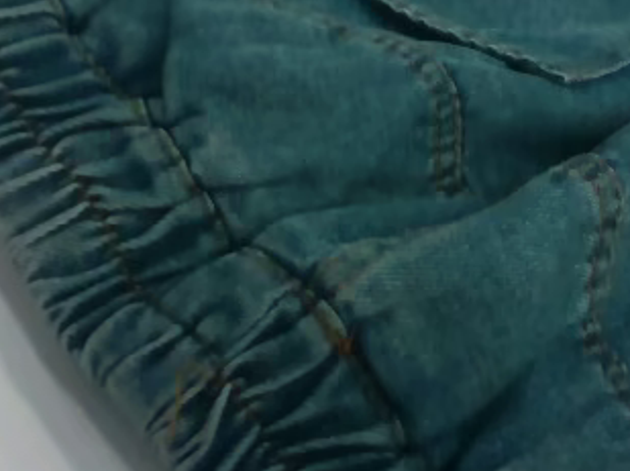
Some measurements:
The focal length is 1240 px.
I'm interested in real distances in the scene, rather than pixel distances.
how far apart the spot at pixel (410, 68) and the spot at pixel (622, 278)
Round it. I'd say 7 cm.
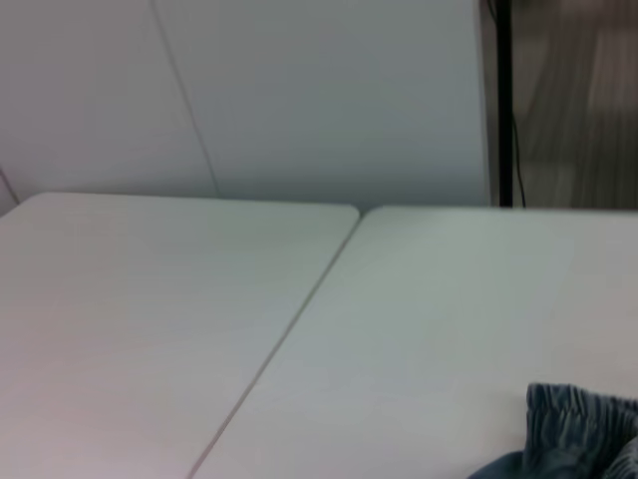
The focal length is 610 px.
how far apart the spot at pixel (136, 444) and the spot at pixel (299, 295)
Round it. I'd say 22 cm.
